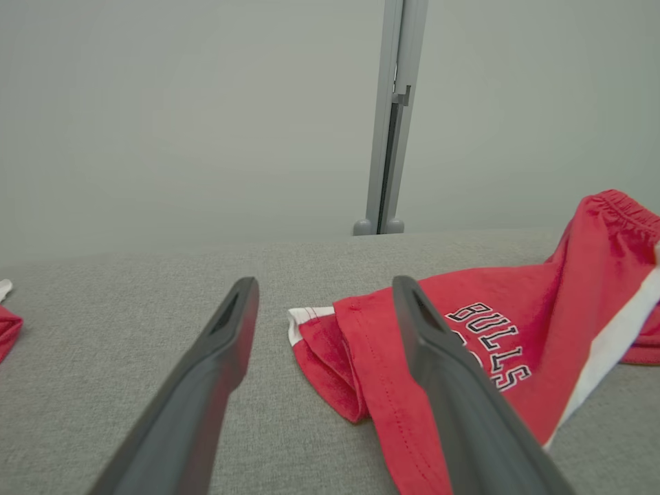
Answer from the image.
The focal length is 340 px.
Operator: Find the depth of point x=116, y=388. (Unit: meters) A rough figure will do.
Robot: approx. 0.20 m
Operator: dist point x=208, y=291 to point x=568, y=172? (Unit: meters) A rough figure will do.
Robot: approx. 0.83 m
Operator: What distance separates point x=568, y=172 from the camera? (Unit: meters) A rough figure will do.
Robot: approx. 0.76 m
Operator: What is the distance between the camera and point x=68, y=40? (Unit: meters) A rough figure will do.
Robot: approx. 0.51 m
